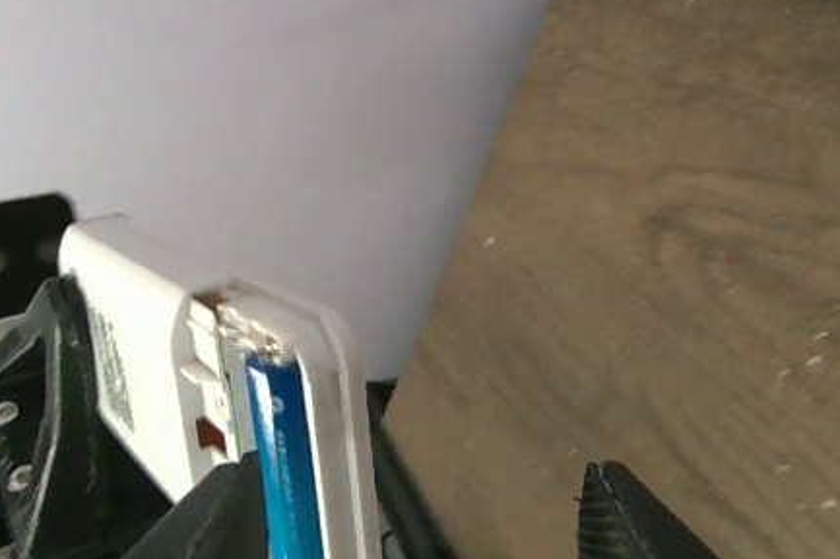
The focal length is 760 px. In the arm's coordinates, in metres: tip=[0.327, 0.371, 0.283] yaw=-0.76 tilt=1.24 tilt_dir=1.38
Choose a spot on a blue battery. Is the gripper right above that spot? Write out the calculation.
Blue battery: at (278, 389)
Where the gripper would land: right of the image
Gap right in the image ≈ -0.018 m
Gap up in the image ≈ 0.017 m
Image right, in the arm's axes = (cos(yaw), sin(yaw)) = (cos(-0.76), sin(-0.76)) = (0.725, -0.689)
Image up, in the arm's axes = (-sin(yaw), cos(yaw)) = (0.689, 0.725)
Move = gap right * image right + gap up * image up = -0.018 * (0.725, -0.689) + 0.017 * (0.689, 0.725) = (-0.001, 0.025) m
Goal = tip + move = (0.327, 0.371) + (-0.001, 0.025) = (0.326, 0.396) m
Distance to move = sqrt((-0.001)^2 + 0.025^2) = 0.025 m
Lined up (within 0.02 m)? 0.025 >= 0.02, so no
